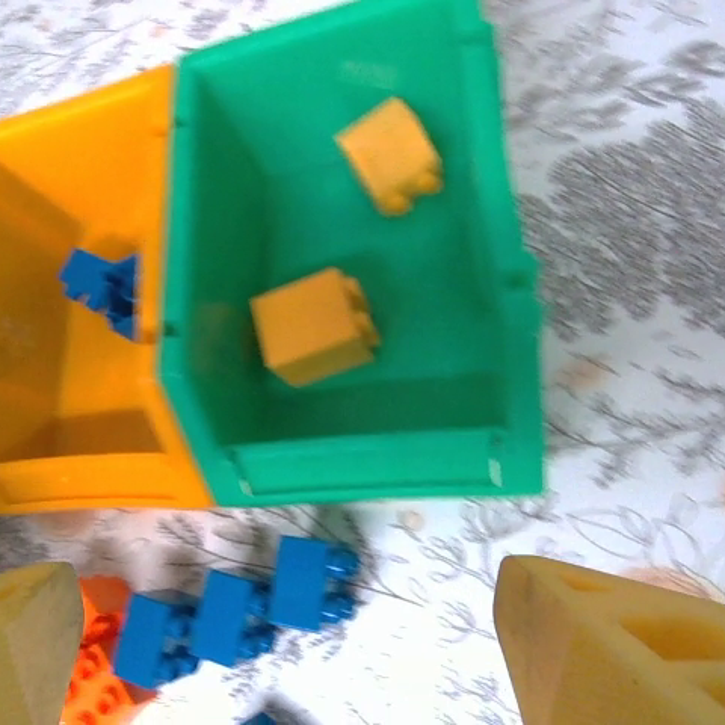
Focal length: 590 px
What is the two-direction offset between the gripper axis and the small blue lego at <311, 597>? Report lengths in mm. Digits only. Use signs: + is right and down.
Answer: [10, 92]
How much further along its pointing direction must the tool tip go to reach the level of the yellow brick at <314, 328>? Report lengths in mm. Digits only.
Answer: 147
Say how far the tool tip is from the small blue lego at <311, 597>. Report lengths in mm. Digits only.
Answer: 125
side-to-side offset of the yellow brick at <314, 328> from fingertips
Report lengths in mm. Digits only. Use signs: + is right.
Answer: 13
